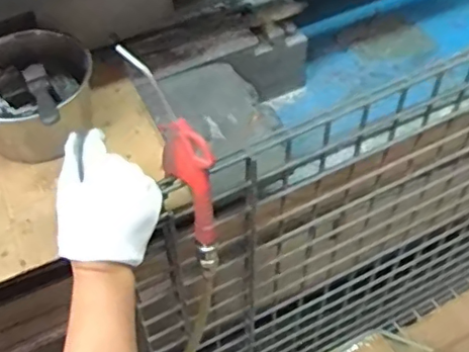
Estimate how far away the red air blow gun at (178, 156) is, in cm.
55.4
